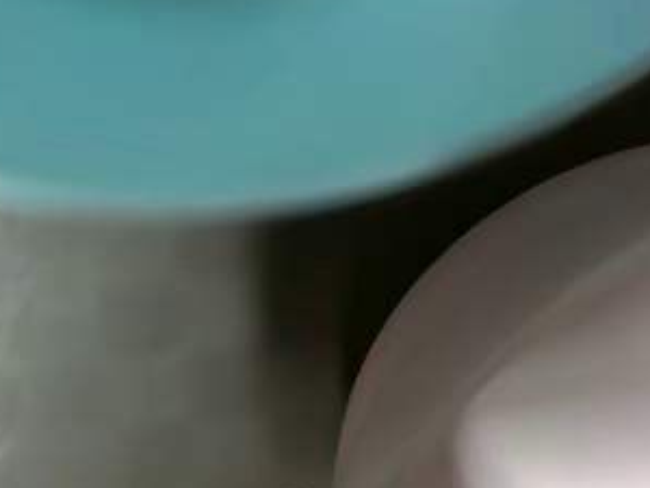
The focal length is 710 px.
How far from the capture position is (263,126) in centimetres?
6.1

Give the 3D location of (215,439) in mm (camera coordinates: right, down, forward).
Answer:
(-19, 33, 118)

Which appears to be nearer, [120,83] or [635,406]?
[120,83]

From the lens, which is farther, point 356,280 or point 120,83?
point 356,280

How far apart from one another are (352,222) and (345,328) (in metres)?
0.018

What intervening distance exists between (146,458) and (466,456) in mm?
58

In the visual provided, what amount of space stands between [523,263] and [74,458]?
0.081 m

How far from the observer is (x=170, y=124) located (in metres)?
0.061

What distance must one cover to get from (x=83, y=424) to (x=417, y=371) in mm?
56

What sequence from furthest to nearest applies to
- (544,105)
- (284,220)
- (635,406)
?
(635,406) > (284,220) > (544,105)

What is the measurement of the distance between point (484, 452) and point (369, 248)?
1.89 inches

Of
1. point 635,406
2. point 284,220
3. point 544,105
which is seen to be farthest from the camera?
point 635,406

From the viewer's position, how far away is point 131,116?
0.061 metres

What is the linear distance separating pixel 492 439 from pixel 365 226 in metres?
0.050

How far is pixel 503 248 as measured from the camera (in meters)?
0.112

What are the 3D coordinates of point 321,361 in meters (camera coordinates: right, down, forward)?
(-0.001, 0.019, 0.115)

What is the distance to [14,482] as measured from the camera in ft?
0.382

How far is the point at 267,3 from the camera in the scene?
85 mm

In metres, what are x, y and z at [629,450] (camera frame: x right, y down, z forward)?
(0.058, 0.039, 0.131)

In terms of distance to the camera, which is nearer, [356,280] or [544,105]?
[544,105]

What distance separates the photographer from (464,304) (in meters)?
0.112

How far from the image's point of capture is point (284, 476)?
0.401 feet

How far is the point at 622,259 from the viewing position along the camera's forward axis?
0.113 m
